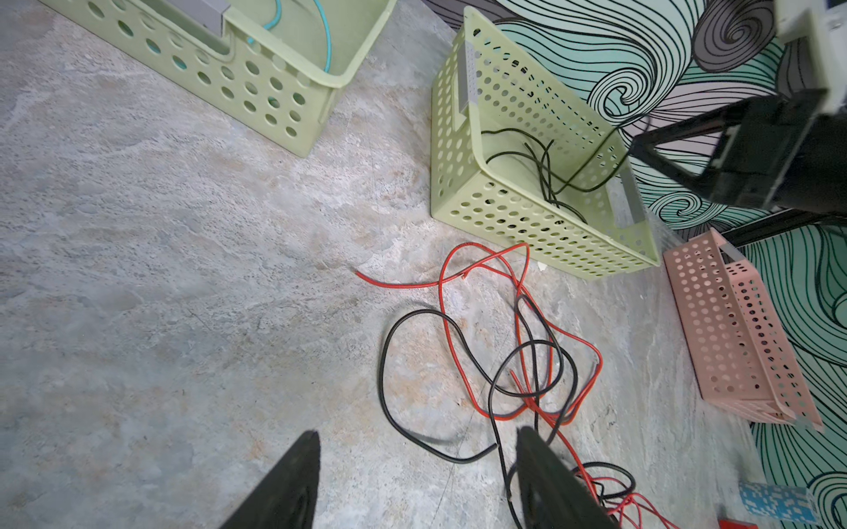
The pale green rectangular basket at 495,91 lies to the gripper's right.
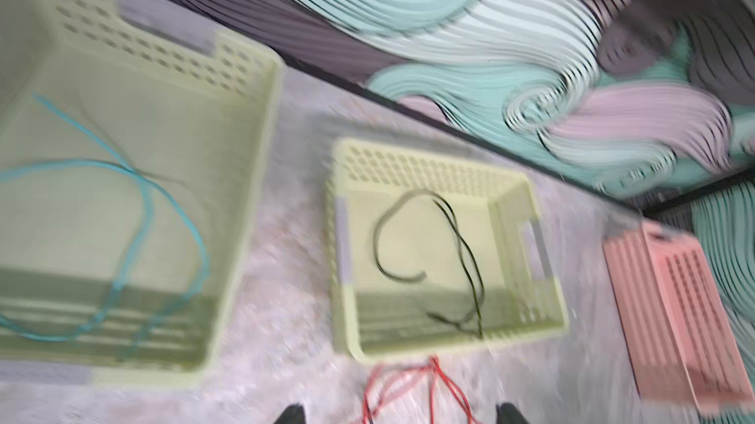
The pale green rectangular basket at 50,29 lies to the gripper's left.
